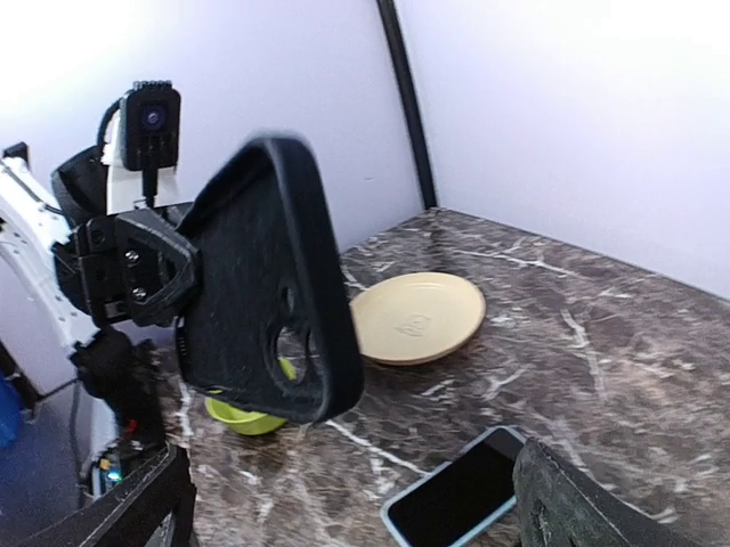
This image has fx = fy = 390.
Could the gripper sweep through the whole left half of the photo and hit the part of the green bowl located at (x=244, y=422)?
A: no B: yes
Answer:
B
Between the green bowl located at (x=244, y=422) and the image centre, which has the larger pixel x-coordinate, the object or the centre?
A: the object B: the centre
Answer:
B
